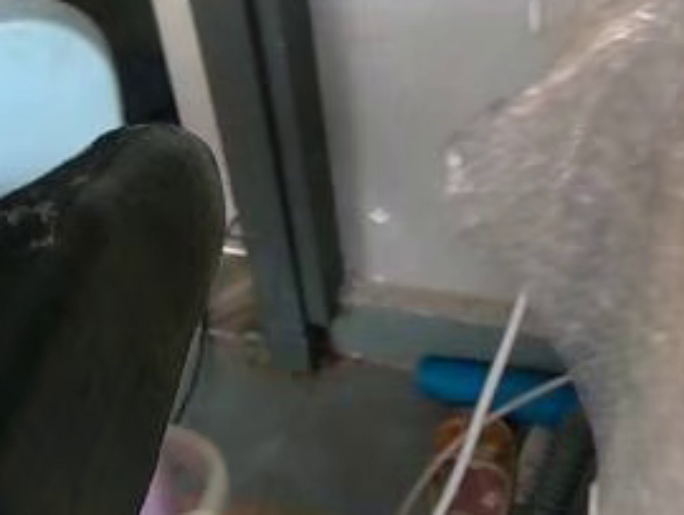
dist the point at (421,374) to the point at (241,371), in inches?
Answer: ~7.8 in
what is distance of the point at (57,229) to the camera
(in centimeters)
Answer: ~7.8 cm
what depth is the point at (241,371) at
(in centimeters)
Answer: ~110.5 cm
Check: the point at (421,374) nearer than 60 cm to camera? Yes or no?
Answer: no
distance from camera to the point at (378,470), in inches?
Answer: ~40.3 in
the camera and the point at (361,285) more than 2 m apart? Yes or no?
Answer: no
